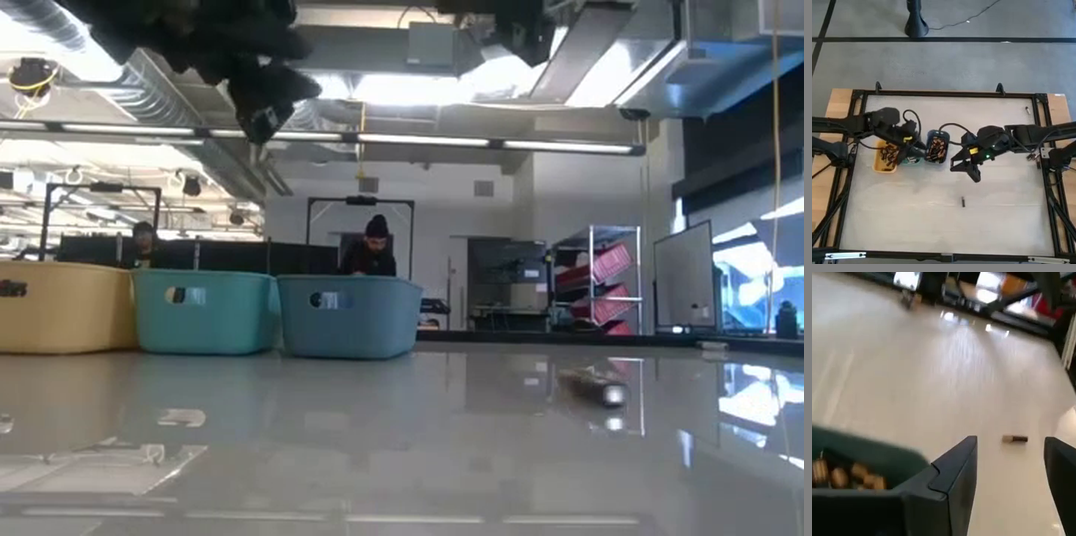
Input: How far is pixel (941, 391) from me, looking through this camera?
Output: 403 millimeters from the camera.
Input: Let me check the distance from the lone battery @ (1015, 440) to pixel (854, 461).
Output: Straight line: 236 millimeters.
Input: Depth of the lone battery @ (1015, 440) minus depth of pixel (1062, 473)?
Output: 301 millimeters farther.
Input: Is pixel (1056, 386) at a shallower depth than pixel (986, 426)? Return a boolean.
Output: False
